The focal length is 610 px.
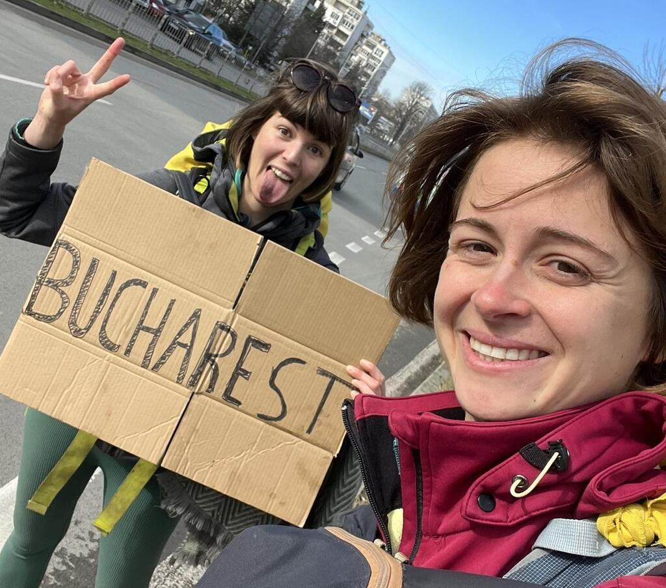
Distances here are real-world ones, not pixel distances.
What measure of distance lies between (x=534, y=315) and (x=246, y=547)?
23.6 inches

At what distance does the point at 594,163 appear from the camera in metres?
1.09

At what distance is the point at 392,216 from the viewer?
5.85 feet

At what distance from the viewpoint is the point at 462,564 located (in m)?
0.98

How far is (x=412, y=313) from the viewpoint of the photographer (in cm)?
177

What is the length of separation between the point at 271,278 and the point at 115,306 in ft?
1.47

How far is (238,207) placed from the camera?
6.66 feet

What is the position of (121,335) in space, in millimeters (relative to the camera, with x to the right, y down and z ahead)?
(-601, 119, 1749)

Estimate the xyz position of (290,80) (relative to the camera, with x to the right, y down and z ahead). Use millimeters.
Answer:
(-148, -740, 2127)

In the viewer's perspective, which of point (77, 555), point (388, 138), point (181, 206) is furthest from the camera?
point (388, 138)

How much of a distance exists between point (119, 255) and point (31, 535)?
94cm

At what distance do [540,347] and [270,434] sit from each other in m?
0.96

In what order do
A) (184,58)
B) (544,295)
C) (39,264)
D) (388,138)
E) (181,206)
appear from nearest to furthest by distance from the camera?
(544,295), (181,206), (39,264), (184,58), (388,138)

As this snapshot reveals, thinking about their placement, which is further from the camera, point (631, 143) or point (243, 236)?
point (243, 236)

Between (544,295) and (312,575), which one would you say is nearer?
(312,575)

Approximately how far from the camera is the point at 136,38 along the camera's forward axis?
20.2 meters

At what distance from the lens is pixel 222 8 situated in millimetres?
43250

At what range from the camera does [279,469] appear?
5.81 feet

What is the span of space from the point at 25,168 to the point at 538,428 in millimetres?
1466

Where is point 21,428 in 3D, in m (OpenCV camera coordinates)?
(-1.51, 0.65, 2.98)

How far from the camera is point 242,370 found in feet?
5.83

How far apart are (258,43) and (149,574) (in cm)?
4919

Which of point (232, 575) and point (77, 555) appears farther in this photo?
point (77, 555)
